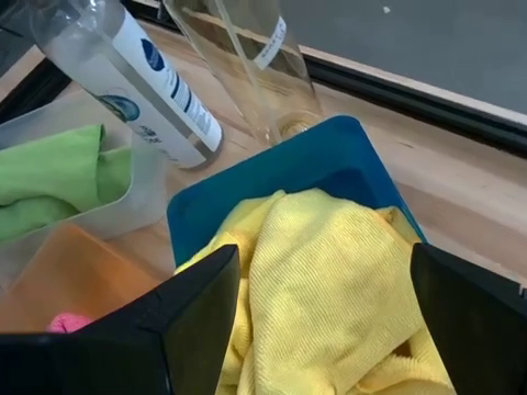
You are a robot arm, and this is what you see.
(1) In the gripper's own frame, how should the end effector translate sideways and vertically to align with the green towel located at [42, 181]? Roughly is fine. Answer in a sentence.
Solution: It's 271 mm left and 55 mm down in the gripper's frame.
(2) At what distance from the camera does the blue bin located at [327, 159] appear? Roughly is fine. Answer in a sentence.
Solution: In camera coordinates, the blue bin has a depth of 343 mm.
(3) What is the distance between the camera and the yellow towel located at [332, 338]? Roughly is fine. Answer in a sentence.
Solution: The range from the camera to the yellow towel located at [332, 338] is 234 mm.
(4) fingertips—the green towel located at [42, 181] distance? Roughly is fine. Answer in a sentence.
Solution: The green towel located at [42, 181] sits 372 mm from the gripper's fingertips.
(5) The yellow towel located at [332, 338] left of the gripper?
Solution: no
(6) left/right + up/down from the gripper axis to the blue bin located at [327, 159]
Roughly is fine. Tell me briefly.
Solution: You'd move 20 mm right and 30 mm down.
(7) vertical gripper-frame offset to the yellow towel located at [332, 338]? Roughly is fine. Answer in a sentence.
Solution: Measured in the wrist cam image, the yellow towel located at [332, 338]'s vertical distance from the end effector's aim line is 113 mm down.
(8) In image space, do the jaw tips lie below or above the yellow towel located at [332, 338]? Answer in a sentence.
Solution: The jaw tips appear above the yellow towel located at [332, 338] in the photo.
